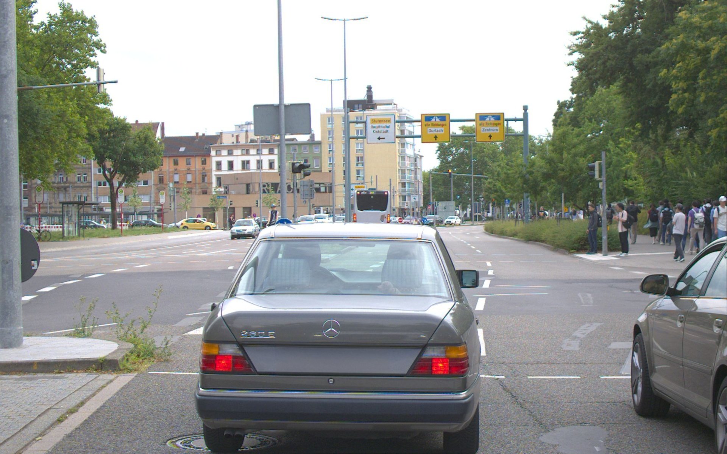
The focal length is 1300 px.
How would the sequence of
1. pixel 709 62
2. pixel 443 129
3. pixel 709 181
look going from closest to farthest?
1. pixel 709 62
2. pixel 709 181
3. pixel 443 129

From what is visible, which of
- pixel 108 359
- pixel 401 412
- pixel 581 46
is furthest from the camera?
pixel 581 46

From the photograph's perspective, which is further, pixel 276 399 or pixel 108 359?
pixel 108 359

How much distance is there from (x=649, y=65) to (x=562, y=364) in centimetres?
5258

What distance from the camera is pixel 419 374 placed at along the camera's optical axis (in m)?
6.82

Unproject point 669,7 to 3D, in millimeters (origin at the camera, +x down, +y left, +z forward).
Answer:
(-10794, -15589, 65561)

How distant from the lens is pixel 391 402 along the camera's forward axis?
680 cm

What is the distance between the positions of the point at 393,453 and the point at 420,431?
436 millimetres

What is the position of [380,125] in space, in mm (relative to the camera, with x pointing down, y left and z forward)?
(-5773, -1145, 77404)

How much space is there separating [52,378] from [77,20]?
62.8 m

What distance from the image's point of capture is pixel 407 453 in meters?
7.54

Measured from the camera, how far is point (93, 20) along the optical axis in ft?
235

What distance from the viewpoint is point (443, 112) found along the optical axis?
254 ft

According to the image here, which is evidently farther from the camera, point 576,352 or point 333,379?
point 576,352

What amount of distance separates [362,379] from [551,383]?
5.33 m

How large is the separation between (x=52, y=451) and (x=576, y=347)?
310 inches

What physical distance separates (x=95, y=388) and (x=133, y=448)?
2.60 metres

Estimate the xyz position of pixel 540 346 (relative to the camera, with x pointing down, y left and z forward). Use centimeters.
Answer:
(139, -203, 1467)

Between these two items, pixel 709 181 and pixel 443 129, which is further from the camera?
pixel 443 129

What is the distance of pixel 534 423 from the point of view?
9525 millimetres

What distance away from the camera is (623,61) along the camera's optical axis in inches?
2498

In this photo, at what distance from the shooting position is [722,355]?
7043 millimetres

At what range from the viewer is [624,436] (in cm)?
906
